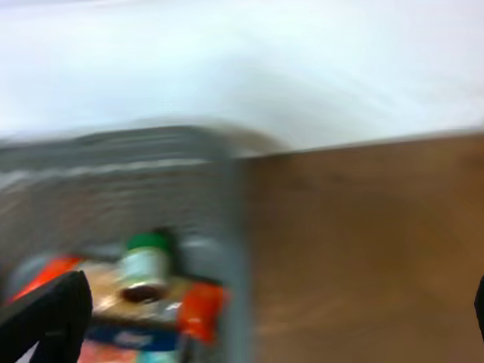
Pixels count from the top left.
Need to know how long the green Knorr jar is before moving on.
10.7 centimeters.
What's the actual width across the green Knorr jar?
7.1 centimeters.
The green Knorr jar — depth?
48.8 centimeters.
